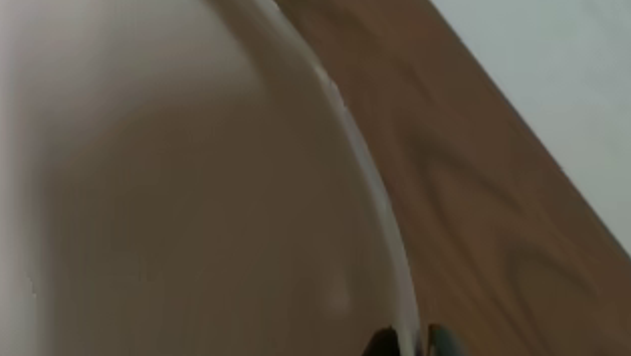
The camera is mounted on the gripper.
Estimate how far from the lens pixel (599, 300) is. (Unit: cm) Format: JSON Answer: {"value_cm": 44.0}
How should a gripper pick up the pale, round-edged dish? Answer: Grip the rim gently and keep it level.
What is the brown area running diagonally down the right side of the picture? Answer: It is a surface with a wood-grain pattern.
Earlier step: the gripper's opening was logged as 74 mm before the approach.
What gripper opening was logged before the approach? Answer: 74 mm
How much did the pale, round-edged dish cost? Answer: The photo can't tell us what the dish cost.
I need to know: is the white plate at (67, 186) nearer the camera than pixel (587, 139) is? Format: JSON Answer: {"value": true}
